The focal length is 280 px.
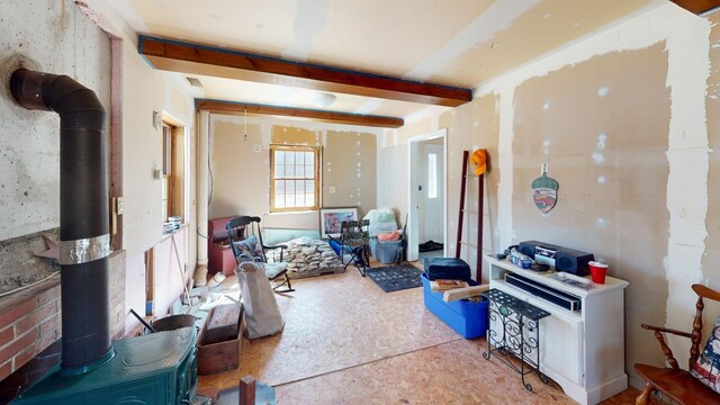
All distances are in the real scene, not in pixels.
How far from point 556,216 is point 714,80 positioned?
1215mm

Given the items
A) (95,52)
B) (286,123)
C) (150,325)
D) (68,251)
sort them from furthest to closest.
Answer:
(286,123) > (150,325) > (95,52) > (68,251)

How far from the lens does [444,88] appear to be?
3213 millimetres

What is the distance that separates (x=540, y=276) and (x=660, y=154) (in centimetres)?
108

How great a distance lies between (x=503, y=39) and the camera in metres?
2.18

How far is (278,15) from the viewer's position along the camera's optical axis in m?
1.87

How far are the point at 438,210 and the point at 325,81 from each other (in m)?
4.13

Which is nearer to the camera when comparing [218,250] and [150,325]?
[150,325]

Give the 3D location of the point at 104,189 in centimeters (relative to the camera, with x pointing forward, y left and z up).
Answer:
(122, 112, 6)

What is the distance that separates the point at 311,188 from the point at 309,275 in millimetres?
1877

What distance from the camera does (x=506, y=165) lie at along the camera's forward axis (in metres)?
2.91

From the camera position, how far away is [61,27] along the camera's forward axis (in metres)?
1.35

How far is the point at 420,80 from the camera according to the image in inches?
119

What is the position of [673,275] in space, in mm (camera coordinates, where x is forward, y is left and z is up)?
(1766, -1987, -460)

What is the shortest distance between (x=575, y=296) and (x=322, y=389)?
1.85 meters

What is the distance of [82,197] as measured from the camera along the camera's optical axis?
1136mm

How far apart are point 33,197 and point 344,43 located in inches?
81.8

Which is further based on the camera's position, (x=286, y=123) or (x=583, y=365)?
(x=286, y=123)

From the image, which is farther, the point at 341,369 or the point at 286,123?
the point at 286,123

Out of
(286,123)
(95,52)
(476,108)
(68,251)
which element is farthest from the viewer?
(286,123)

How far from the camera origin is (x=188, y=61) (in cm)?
226

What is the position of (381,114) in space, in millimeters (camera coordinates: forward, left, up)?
(4758, -375, 1510)

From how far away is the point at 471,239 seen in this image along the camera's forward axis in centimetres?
346
